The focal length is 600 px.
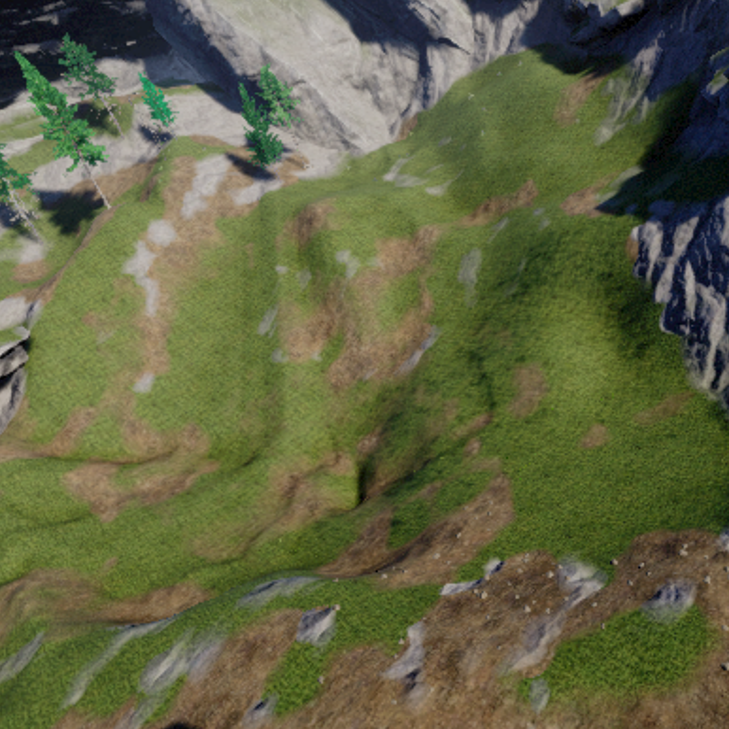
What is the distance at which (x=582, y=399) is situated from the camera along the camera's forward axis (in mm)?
34528

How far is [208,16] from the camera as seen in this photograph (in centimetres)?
7243

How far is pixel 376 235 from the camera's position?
56954 millimetres

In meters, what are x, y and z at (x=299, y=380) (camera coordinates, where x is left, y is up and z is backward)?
(5.09, -1.07, -50.11)

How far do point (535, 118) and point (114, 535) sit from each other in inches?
2025

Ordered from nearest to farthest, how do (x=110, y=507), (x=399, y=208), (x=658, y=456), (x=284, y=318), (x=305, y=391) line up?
(x=658, y=456) < (x=110, y=507) < (x=305, y=391) < (x=284, y=318) < (x=399, y=208)

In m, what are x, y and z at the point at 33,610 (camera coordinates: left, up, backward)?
(17.27, -12.73, -35.06)

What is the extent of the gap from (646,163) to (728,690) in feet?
132

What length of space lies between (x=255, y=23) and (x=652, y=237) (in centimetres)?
5823

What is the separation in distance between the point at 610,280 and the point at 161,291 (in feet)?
136

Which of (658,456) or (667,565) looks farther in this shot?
(658,456)

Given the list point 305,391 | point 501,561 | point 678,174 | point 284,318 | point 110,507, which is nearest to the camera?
point 501,561

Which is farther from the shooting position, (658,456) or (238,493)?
(238,493)

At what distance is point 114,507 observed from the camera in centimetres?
4436

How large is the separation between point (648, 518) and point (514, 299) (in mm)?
21845

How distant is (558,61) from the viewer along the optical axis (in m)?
61.6

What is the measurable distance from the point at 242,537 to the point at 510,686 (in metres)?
23.3

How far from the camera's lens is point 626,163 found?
4685 cm

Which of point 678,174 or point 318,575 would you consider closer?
point 318,575

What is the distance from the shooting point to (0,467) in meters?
47.0

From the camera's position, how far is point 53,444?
51.0 m

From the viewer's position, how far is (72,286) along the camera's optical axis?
196 feet

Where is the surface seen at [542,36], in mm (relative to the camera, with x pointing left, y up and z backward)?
(-20690, 37985, -64931)
